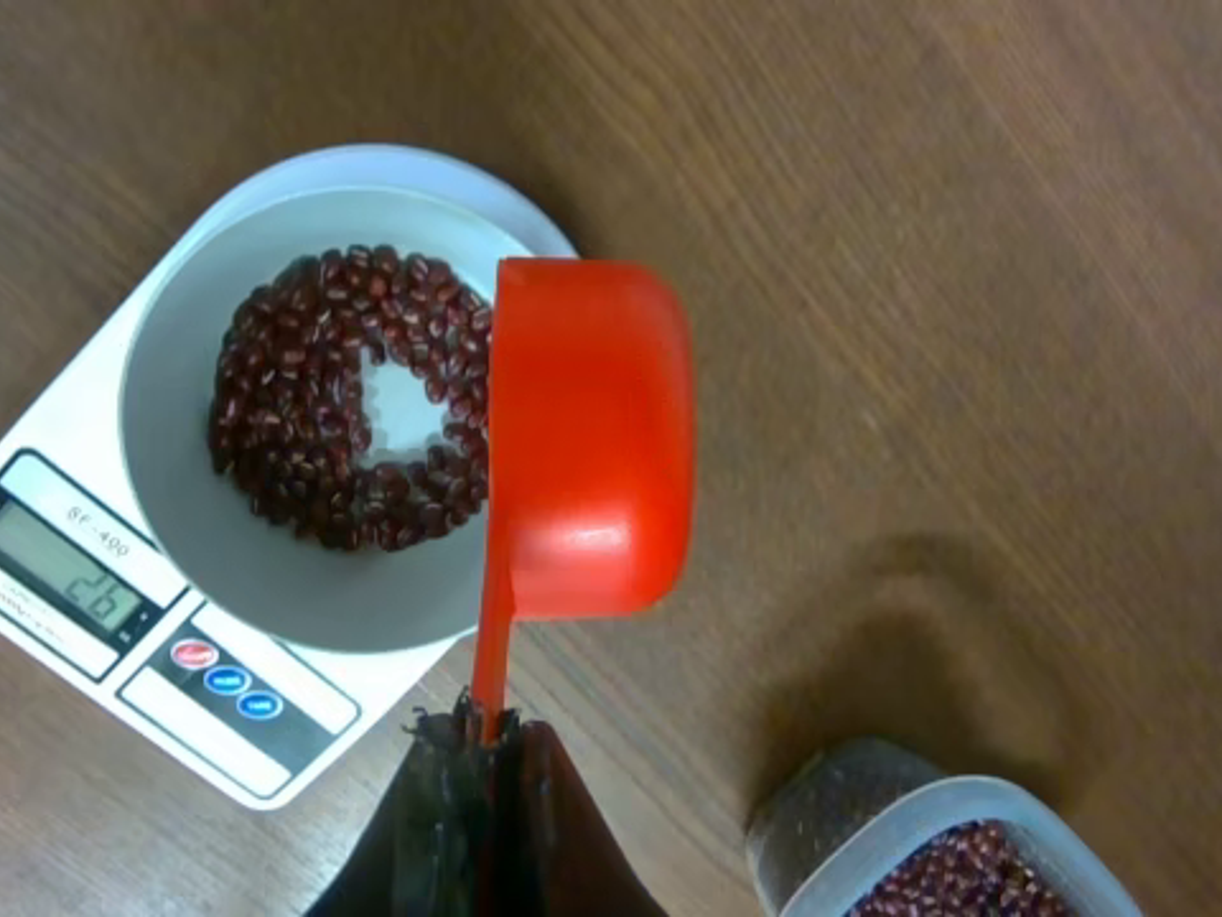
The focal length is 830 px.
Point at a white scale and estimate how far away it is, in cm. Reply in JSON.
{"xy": [258, 704], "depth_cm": 28.8}
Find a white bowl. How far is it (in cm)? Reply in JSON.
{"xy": [370, 599], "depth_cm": 23.6}
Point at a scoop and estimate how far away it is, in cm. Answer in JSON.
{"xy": [591, 403], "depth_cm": 11.3}
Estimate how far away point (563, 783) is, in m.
0.077
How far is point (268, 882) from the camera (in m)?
0.326
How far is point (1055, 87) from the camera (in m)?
0.301
